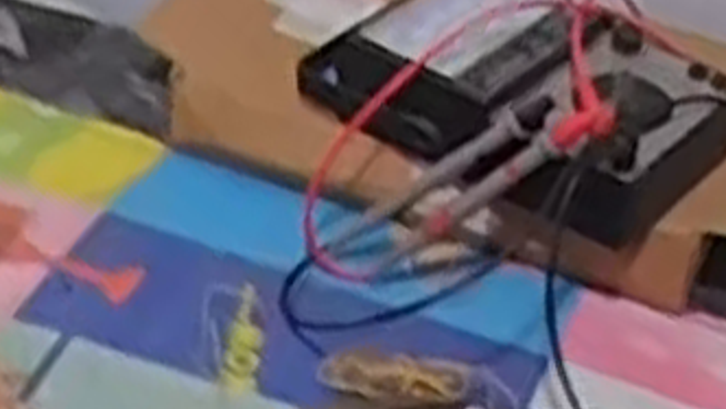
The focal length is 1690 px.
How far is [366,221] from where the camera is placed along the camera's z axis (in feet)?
2.559

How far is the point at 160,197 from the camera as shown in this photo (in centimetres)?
79.4

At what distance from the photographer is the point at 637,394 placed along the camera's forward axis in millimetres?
723

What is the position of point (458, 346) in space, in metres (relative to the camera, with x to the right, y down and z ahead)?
(0.042, 0.063, 0.748)

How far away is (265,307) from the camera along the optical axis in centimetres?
74.4

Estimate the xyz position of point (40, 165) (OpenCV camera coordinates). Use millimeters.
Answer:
(-154, -19, 806)

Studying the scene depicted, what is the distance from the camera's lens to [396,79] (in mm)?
753

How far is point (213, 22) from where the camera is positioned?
818 millimetres

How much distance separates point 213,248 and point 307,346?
75 mm

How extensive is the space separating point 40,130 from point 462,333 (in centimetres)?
23.5

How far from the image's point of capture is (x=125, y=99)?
33.80 inches

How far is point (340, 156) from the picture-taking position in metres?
0.785

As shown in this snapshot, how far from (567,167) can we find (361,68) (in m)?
0.116

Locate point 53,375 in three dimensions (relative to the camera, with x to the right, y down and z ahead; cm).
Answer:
(-13.0, 7.1, 71.4)

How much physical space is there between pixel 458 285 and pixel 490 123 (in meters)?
0.080

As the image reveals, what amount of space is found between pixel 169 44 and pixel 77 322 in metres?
0.153

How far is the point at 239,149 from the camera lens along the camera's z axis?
80.8 centimetres

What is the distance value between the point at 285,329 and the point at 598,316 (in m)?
0.143
